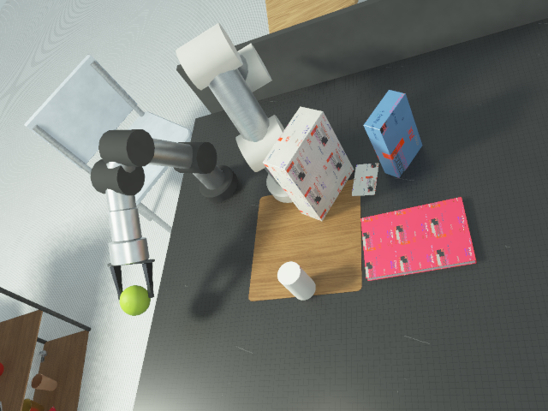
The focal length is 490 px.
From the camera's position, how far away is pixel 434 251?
0.937m

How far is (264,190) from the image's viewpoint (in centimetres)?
123.0

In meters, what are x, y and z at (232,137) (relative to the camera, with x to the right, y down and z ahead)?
(-0.119, -0.194, 1.389)

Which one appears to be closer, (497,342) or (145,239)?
(497,342)

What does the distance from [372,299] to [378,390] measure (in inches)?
6.78

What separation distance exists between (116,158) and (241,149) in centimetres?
26.0

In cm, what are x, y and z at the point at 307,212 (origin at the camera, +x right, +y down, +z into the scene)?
(7.7, 1.7, 110.6)

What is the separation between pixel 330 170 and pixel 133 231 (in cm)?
44.6

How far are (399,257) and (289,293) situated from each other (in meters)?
0.244

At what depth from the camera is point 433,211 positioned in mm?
981

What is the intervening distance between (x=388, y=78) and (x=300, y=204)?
1.414 feet

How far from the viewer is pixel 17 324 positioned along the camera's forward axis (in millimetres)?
2268

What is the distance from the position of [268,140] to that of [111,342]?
174.6 cm

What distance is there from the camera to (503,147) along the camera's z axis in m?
1.004

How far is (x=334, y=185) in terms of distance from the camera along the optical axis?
3.592 ft

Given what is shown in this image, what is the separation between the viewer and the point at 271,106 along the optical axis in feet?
4.547

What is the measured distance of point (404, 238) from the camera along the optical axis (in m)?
0.979

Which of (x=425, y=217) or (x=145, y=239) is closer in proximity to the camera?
(x=425, y=217)

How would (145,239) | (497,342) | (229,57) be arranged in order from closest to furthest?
(497,342) < (229,57) < (145,239)

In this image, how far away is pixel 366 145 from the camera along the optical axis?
1.162 m

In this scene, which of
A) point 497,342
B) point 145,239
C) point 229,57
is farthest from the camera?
point 145,239

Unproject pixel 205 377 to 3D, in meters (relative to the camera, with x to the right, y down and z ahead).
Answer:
(-0.146, 0.362, 1.027)
